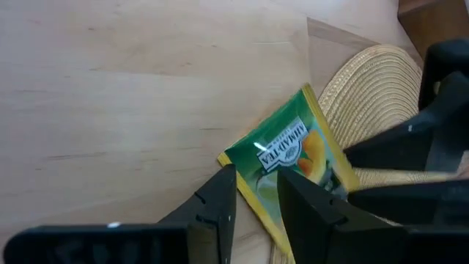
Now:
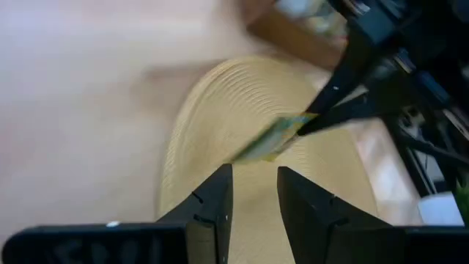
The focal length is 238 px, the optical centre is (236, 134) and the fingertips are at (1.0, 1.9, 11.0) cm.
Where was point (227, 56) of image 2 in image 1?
[380, 40]
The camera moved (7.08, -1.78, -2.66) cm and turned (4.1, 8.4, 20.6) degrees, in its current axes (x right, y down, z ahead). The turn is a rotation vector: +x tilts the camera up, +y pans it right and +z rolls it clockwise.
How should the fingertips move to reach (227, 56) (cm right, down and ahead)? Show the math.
In image 1: (380, 40)
Lens distortion: small
Corrected for the turn = (380, 40) rotated by (-4.1, -8.4, -20.6) degrees = (299, 30)
Parallax in x = 299 - 227 = 72 px
Pixels from centre = 299 - 236 = 63 px
Depth = (focal length × move right - pixels from centre × move ahead) / parallax = (238 × 7.08 - 63 × (-2.66)) / 72 = (1685.04 - (-167.58)) / 72 = 1852.62 / 72 = 25.7 cm
Right of the camera = (x - centre x) × depth / focal length = (227 - 236) × 25.7 / 238 = -1.0 cm
Down from the camera = (y - centre y) × depth / focal length = (56 - 134) × 25.7 / 238 = -8.4 cm
From the fingertips = (right, down, depth) - fingertips = (-1.0, -8.4, 25.7) - (1.0, 1.9, 11.0) = (-2.0, -10.3, 14.7) cm
Would the fingertips close on that exact spot? no
